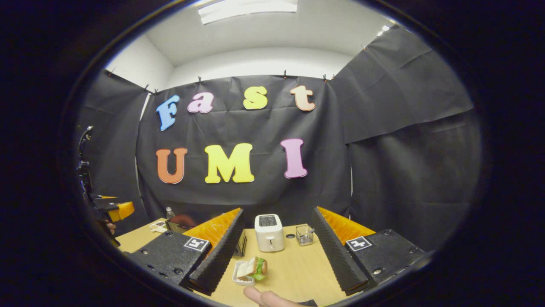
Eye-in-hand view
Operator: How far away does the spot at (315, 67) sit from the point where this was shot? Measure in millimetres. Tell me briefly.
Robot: The range from the camera to the spot at (315, 67) is 1168 millimetres.
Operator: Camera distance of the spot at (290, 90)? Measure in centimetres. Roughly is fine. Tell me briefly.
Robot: In camera coordinates, the spot at (290, 90) has a depth of 106 centimetres.
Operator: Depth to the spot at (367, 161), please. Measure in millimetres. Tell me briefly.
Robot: The spot at (367, 161) sits 778 millimetres from the camera.
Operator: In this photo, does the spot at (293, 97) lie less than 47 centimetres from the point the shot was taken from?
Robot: nope
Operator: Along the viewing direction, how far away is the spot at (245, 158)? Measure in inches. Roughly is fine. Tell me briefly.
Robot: Along the camera's viewing axis, the spot at (245, 158) is 38 inches out.
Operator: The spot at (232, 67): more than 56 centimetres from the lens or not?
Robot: yep
